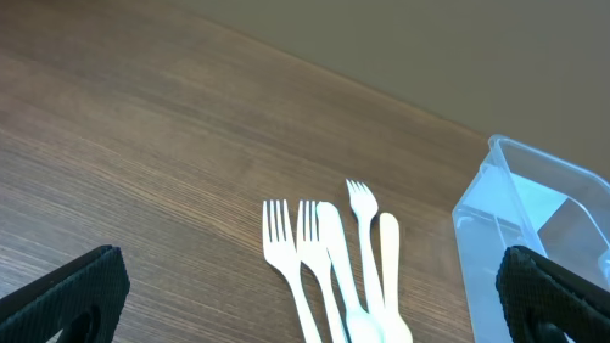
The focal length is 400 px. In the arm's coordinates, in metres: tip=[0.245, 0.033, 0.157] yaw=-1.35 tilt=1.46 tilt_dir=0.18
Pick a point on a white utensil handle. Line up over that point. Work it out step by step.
White utensil handle: pixel (390, 225)
Going straight down, the gripper lands: below the image
Error right in the image: about 0.133 m
Error up in the image: about 0.198 m
Image right, in the arm's axes = (cos(yaw), sin(yaw)) = (cos(-1.35), sin(-1.35)) = (0.219, -0.976)
Image up, in the arm's axes = (-sin(yaw), cos(yaw)) = (0.976, 0.219)
Move = error right * image right + error up * image up = 0.133 * (0.219, -0.976) + 0.198 * (0.976, 0.219) = (0.222, -0.086) m
Goal = tip + move = (0.245, 0.033) + (0.222, -0.086) = (0.467, -0.053) m
Distance to move = sqrt(0.222^2 + (-0.086)^2) = 0.238 m
Lined up already (within 0.02 m)? 0.238 >= 0.02, so no
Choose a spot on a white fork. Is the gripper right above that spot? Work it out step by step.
White fork: pixel (281, 257)
Going straight down, the gripper lands: below the image
Error right in the image: about 0.033 m
Error up in the image: about 0.138 m
Image right, in the arm's axes = (cos(yaw), sin(yaw)) = (cos(-1.35), sin(-1.35)) = (0.219, -0.976)
Image up, in the arm's axes = (-sin(yaw), cos(yaw)) = (0.976, 0.219)
Move = error right * image right + error up * image up = 0.033 * (0.219, -0.976) + 0.138 * (0.976, 0.219) = (0.142, -0.002) m
Goal = tip + move = (0.245, 0.033) + (0.142, -0.002) = (0.387, 0.031) m
Distance to move = sqrt(0.142^2 + (-0.002)^2) = 0.142 m
Lined up (within 0.02 m)? 0.142 >= 0.02, so no
